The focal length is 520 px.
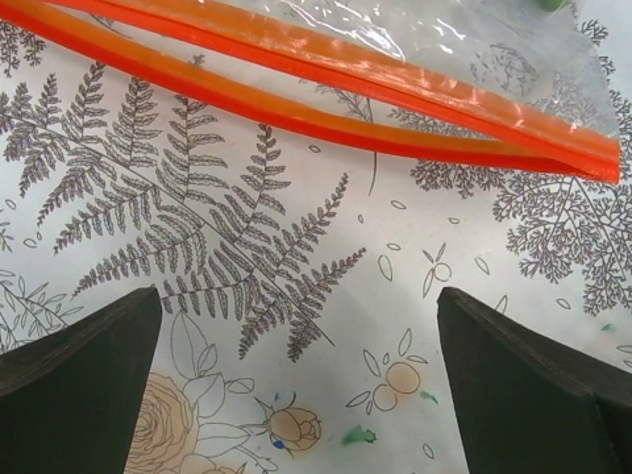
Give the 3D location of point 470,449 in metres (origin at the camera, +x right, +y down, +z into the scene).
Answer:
(0.036, 0.050, 0.123)

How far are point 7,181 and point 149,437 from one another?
111mm

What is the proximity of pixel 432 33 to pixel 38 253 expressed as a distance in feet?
0.556

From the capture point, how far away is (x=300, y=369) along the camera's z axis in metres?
0.191

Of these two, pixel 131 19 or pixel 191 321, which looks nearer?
pixel 131 19

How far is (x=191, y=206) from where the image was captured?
19.3 cm

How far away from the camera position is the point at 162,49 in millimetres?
195

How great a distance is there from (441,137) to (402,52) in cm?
3.5

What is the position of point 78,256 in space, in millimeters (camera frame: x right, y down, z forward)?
(-90, 7, 193)

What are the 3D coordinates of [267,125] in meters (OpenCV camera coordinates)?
(-0.018, -0.042, 0.194)

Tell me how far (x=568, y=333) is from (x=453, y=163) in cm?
7.5

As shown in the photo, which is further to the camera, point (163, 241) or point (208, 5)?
point (163, 241)

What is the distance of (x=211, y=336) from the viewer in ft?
0.629

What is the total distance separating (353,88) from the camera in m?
0.135

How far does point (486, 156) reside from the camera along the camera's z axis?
6.96 inches

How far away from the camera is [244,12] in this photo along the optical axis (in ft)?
0.438

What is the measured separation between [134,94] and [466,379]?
15.4cm

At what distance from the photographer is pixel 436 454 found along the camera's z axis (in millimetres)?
191

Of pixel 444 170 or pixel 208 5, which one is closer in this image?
pixel 208 5

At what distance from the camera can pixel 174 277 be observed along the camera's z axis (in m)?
0.192

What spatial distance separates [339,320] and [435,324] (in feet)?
0.116
